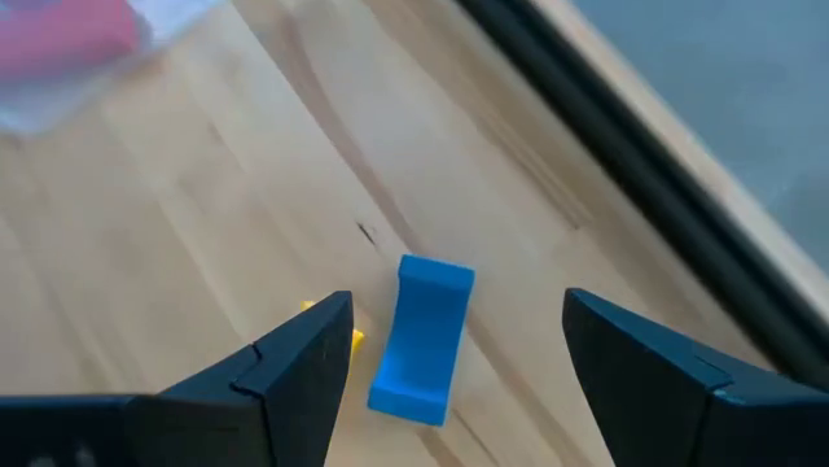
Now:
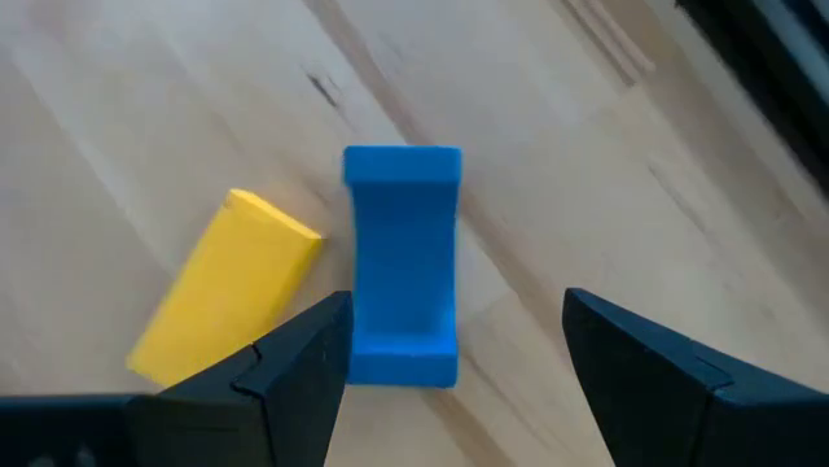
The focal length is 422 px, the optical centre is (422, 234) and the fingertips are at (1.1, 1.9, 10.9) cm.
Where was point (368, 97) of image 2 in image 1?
[397, 239]
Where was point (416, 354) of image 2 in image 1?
[418, 397]
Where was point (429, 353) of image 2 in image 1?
[427, 399]
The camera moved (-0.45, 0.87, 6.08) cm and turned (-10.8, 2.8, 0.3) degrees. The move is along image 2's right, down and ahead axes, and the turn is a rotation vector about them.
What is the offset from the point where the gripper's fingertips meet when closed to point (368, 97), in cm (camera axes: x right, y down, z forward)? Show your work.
In image 1: (397, 239)
Lens distortion: small
Corrected for the turn = (397, 239) rotated by (10.8, -2.8, -0.3) degrees = (375, 159)
Parallax in y = 159 - 97 = 62 px
Pixels from centre = 159 - 234 = -75 px
Depth = (focal length * move down - pixels from centre * move ahead) / parallax = (422 * 0.87 - (-75) * 6.08) / 62 = (367.14 - (-456)) / 62 = 823.14 / 62 = 13.3 cm
Right of the camera = (x - centre x) * depth / focal length = (368 - 422) * 13.3 / 422 = -1.7 cm
Down from the camera = (y - centre y) * depth / focal length = (97 - 234) * 13.3 / 422 = -4.3 cm
From the fingertips = (right, down, depth) - fingertips = (-1.7, -4.3, 13.3) - (1.1, 1.9, 10.9) = (-2.8, -6.2, 2.4) cm
Between the fingers? no
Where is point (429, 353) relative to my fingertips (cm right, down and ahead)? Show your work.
In image 1: (427, 399)
Lens distortion: too large to triangulate
Depth by eye: about 11.1 cm
Right of the camera = (x - centre x) * depth / focal length = (429 - 422) * 11.1 / 422 = 0.2 cm
Down from the camera = (y - centre y) * depth / focal length = (353 - 234) * 11.1 / 422 = 3.1 cm
From the fingertips = (right, down, depth) - fingertips = (0.2, 3.1, 11.1) - (1.1, 1.9, 10.9) = (-0.9, 1.2, 0.2) cm
Between the fingers? maybe
